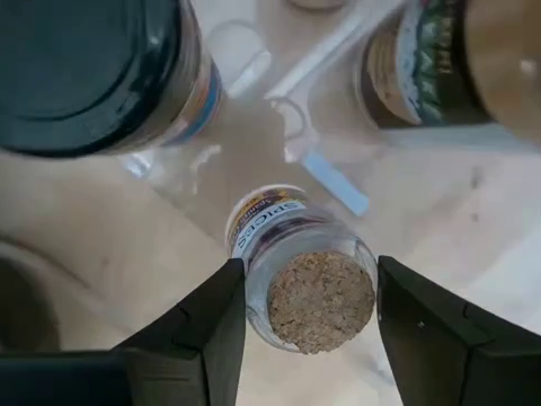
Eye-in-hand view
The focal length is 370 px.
camera-to-spot at column 399, row 194 distance (cm) = 17.4
range to the spot at column 224, row 27 (cm) = 15.3
measured depth of the spot at column 311, row 382 (cm) = 19.1
nearer item, the spot at column 241, row 132 vs the spot at column 352, row 389 = spot at column 241, row 132
